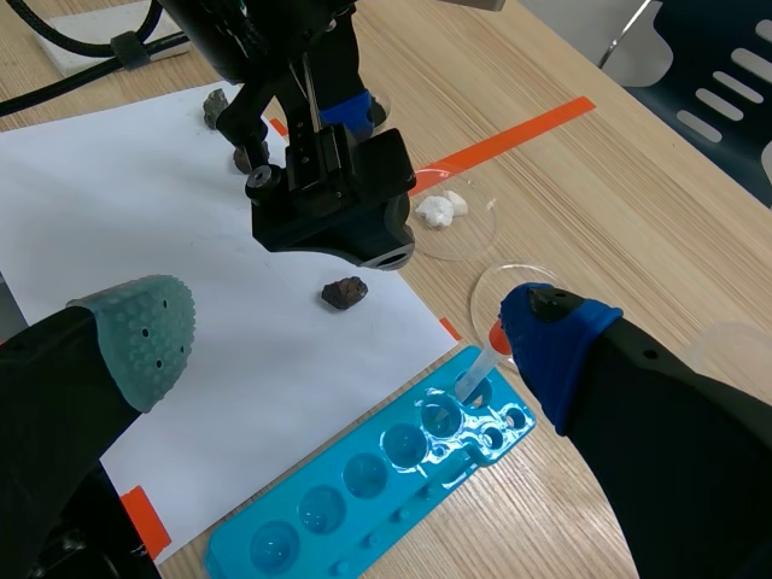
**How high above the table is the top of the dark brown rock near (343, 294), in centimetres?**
2 centimetres.

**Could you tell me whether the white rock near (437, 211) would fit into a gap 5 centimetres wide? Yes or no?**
Yes.

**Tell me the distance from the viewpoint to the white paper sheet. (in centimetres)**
30 centimetres.

